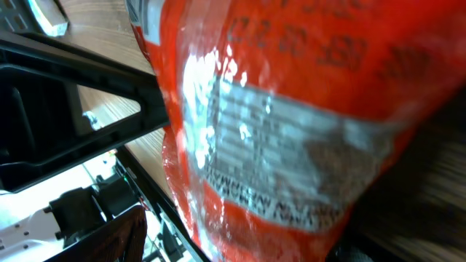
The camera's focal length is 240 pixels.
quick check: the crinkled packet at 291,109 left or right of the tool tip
right
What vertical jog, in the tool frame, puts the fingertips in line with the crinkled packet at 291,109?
2.1 in up
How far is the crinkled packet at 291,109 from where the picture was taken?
2.0 in
